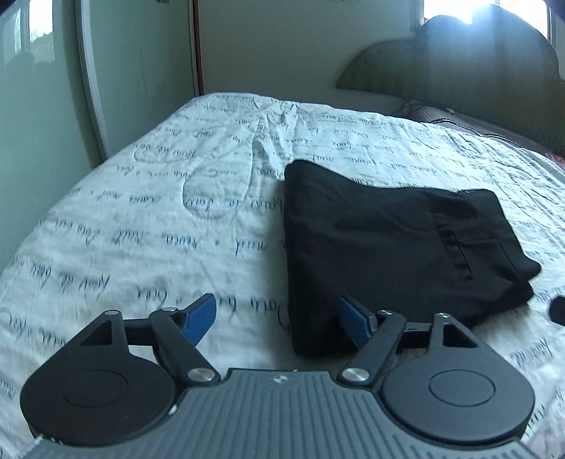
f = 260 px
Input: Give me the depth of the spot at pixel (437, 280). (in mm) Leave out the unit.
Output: 188
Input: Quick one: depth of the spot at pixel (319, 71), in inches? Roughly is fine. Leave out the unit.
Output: 45
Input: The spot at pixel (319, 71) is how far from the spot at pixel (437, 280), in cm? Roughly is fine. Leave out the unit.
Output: 130
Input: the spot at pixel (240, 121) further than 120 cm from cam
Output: No
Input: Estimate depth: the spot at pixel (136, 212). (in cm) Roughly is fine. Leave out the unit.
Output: 27
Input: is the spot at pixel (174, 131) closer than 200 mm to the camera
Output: No
